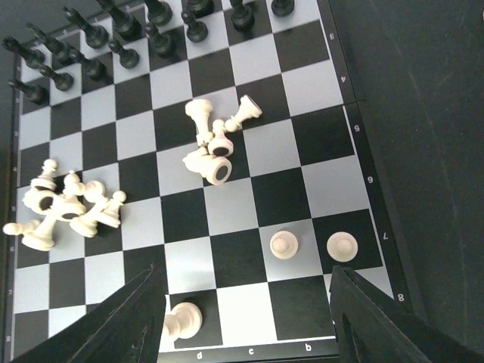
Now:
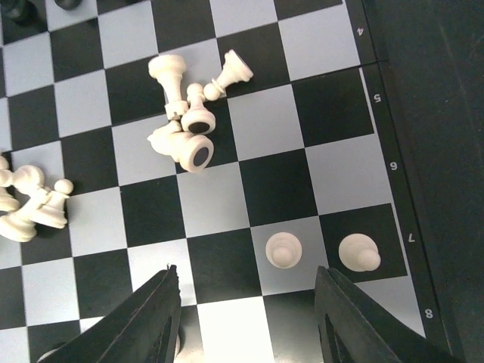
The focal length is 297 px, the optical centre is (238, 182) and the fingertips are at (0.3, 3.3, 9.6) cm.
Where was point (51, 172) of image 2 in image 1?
[110, 185]
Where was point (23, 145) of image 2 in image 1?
[91, 166]
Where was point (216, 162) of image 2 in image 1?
[233, 178]
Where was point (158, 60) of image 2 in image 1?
[192, 103]
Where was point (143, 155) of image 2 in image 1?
[179, 173]
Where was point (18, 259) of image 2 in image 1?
[82, 252]
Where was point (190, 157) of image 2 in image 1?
[214, 173]
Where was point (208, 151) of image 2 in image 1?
[227, 169]
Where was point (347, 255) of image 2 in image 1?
[334, 249]
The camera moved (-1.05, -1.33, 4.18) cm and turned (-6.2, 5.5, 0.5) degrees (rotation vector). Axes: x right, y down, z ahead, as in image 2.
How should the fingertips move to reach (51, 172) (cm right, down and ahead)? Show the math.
In image 1: (110, 185)
Lens distortion: small
Corrected for the turn = (110, 185) rotated by (6.2, -5.5, -0.5) degrees = (74, 153)
Shift in x = 74 - 51 = 23 px
Pixels from centre = 74 - 238 = -164 px
Depth = (focal length * move right - pixels from centre * move ahead) / shift = (297 * (-1.05) - (-164) * 4.18) / 23 = (-311.85 - (-685.52)) / 23 = 373.67 / 23 = 16.2 cm
Right of the camera = (x - centre x) * depth / focal length = (51 - 238) * 16.2 / 297 = -10.2 cm
Down from the camera = (y - centre y) * depth / focal length = (172 - 182) * 16.2 / 297 = -0.5 cm
Offset = (right, down, depth) - fingertips = (-10.2, -0.5, 16.2) - (0.3, 3.3, 9.6) = (-10.5, -3.8, 6.6) cm
Between the fingers? no
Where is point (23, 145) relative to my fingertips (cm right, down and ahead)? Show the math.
In image 1: (91, 166)
Lens distortion: small
Corrected for the turn = (91, 166) rotated by (6.2, -5.5, -0.5) degrees = (51, 133)
Shift in x = 51 - 23 = 28 px
Pixels from centre = 51 - 238 = -187 px
Depth = (focal length * move right - pixels from centre * move ahead) / shift = (297 * (-1.05) - (-187) * 4.18) / 28 = (-311.85 - (-781.66)) / 28 = 469.81 / 28 = 16.8 cm
Right of the camera ≈ -12.4 cm
Down from the camera ≈ -2.1 cm
Offset = (right, down, depth) - fingertips = (-12.4, -2.1, 16.8) - (0.3, 3.3, 9.6) = (-12.7, -5.4, 7.2) cm
Between the fingers? no
